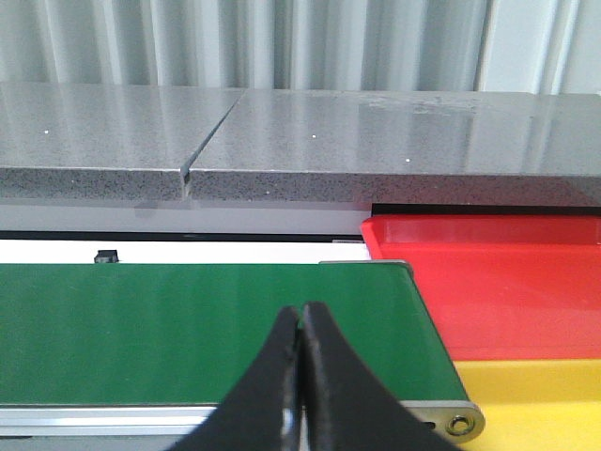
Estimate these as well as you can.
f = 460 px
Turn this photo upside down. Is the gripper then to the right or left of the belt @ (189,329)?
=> Left.
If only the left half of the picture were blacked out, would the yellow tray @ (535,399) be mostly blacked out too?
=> No.
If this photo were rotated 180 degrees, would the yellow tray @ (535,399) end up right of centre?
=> No.
